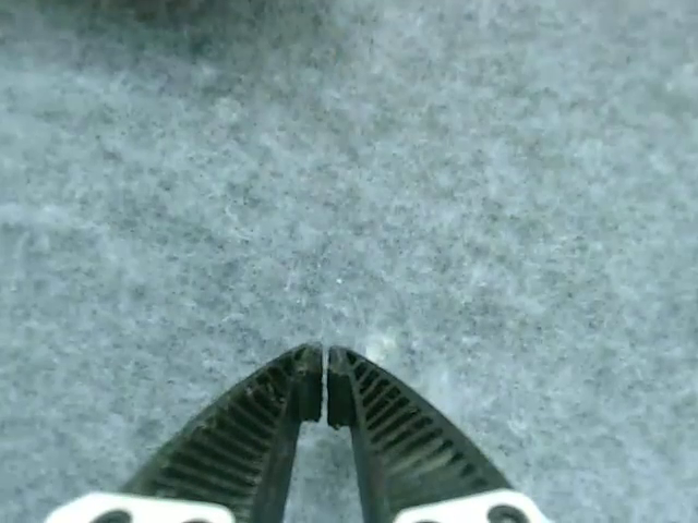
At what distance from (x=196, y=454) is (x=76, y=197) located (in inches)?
3.68

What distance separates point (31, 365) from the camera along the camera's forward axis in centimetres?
13.5

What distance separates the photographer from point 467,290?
0.458 ft

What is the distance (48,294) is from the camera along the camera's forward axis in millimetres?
138

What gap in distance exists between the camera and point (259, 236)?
142 mm

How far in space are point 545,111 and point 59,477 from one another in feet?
0.561

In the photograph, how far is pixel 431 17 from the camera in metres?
0.153

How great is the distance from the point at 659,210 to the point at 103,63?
170 millimetres

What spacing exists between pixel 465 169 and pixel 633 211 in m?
0.050

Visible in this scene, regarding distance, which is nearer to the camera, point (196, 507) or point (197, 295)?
point (196, 507)

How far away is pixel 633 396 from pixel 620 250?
4.1 centimetres

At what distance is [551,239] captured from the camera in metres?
0.141

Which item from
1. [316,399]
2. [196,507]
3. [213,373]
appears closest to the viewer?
[196,507]

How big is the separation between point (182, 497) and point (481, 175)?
0.112 m

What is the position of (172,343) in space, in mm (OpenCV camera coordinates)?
(-52, 23, 137)

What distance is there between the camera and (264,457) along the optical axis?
87 mm

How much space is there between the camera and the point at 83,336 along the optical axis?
0.448ft

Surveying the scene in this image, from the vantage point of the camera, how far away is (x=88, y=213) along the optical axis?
0.142 metres

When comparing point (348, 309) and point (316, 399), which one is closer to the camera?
point (316, 399)

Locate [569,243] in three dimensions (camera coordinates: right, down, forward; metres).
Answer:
(0.060, -0.005, 0.141)

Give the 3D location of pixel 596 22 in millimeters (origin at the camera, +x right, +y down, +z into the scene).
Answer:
(73, -75, 153)

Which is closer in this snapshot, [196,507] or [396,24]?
[196,507]

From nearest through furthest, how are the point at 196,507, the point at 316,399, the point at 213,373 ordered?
the point at 196,507, the point at 316,399, the point at 213,373
